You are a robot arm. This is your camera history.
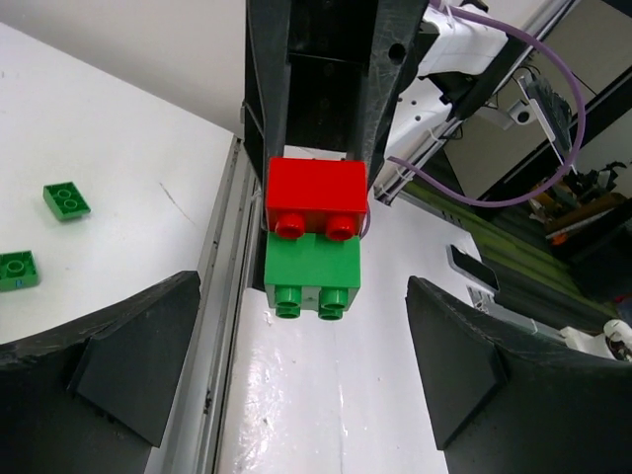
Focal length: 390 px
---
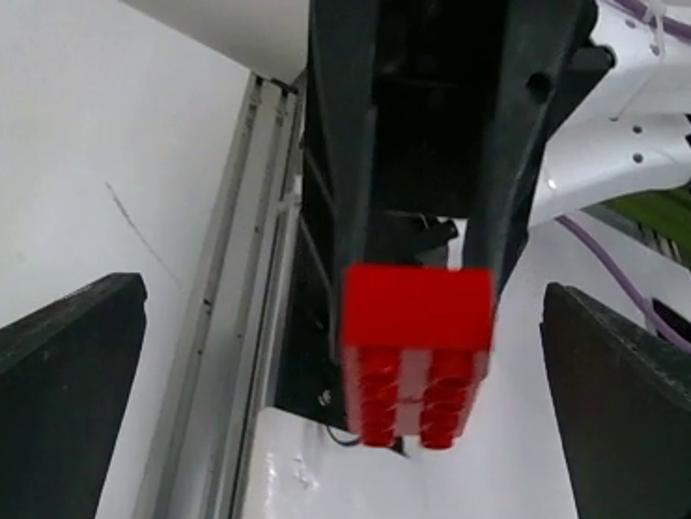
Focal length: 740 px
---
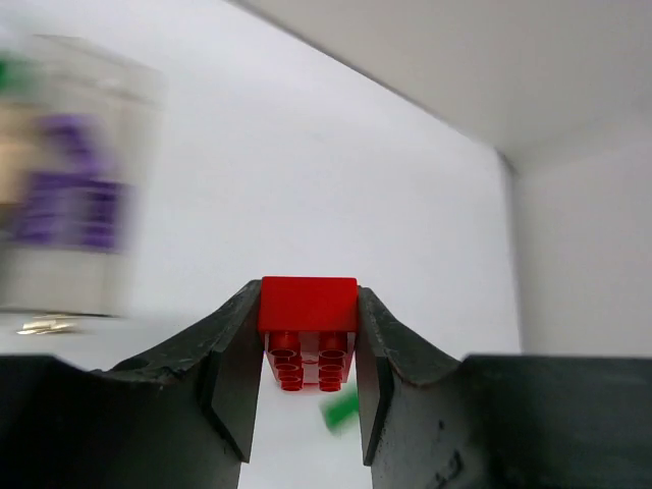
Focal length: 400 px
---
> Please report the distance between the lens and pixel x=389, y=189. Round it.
The depth is 26 inches.
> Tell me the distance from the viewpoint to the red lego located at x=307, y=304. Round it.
Looks like 5 inches.
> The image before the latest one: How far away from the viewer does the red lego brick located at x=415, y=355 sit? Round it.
Somewhere near 6 inches.
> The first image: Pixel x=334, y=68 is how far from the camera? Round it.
Its depth is about 8 inches.
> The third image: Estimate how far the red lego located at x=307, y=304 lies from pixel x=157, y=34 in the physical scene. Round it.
The distance is about 18 inches.
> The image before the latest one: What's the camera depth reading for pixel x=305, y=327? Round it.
Approximately 22 inches.
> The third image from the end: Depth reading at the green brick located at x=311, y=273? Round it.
It's 5 inches away.
